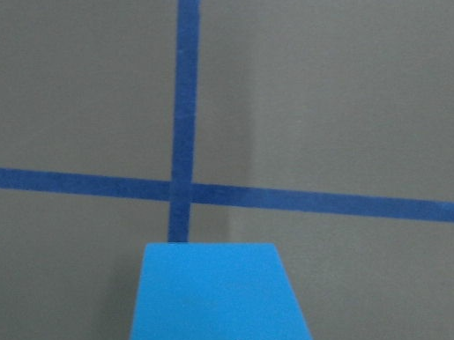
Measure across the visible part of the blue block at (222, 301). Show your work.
Actual size ≈ 4.7 cm
Endpoints: (137, 301), (296, 301)
Apparent size = 296 - 137 = 159 px
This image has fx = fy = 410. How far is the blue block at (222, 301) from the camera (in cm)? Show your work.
Depth = focal length × actual size / apparent size = 410 × 4.7 / 159 = 12.1 cm
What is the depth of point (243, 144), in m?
0.19
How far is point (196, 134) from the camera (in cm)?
18.7
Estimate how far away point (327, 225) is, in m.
0.19
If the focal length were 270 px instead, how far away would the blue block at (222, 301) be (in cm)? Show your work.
Depth = focal length × actual size / apparent size = 270 × 4.7 / 159 = 8.0 cm
